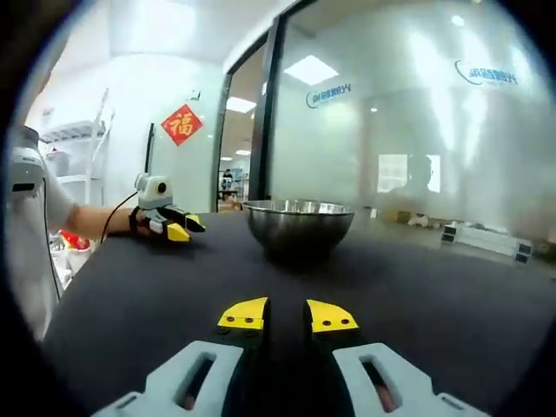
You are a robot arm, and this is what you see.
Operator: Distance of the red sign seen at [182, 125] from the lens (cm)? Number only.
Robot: 149.6
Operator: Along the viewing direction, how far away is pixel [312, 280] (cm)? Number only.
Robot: 23.2
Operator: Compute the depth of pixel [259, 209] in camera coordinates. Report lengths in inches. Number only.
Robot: 10.0
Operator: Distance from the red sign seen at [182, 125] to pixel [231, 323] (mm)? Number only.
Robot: 2005
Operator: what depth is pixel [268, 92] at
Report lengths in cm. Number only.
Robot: 92.5
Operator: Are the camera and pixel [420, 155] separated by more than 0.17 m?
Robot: Yep
